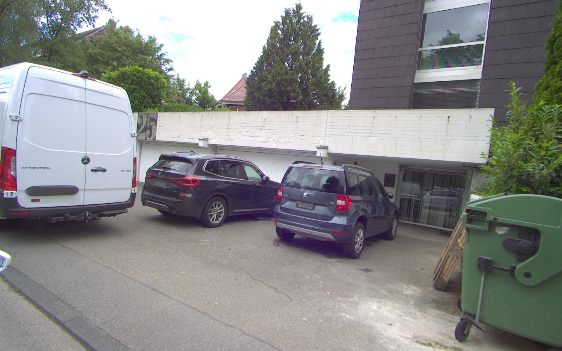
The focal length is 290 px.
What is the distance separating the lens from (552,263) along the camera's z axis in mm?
2350

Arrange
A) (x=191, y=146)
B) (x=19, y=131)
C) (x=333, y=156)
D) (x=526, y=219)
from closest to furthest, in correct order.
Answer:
(x=526, y=219), (x=19, y=131), (x=333, y=156), (x=191, y=146)

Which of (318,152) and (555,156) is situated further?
(318,152)

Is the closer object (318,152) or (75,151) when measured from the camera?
(75,151)

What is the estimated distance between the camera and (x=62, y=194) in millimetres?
4447

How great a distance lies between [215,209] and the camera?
6672 millimetres

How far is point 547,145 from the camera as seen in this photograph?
3.78 meters

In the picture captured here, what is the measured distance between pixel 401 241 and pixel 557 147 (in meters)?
4.53

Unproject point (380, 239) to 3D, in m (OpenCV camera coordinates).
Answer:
(2.56, 1.40, 7.53)

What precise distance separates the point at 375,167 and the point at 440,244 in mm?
3947

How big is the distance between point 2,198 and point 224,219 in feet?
12.7

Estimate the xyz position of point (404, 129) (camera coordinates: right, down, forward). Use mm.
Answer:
(3434, -1473, 8141)

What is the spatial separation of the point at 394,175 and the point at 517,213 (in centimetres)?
811

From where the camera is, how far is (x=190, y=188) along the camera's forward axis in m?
6.10

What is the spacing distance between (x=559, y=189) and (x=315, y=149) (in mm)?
6497

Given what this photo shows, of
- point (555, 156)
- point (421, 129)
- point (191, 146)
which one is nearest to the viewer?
point (555, 156)

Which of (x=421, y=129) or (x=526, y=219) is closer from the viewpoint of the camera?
(x=526, y=219)

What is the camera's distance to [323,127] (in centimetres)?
938

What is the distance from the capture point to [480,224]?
107 inches

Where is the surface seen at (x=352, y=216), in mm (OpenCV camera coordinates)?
(1221, 552, 5034)

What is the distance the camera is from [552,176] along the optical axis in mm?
3580

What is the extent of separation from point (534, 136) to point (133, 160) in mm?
6640

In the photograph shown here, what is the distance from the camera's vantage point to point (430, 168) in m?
10.2
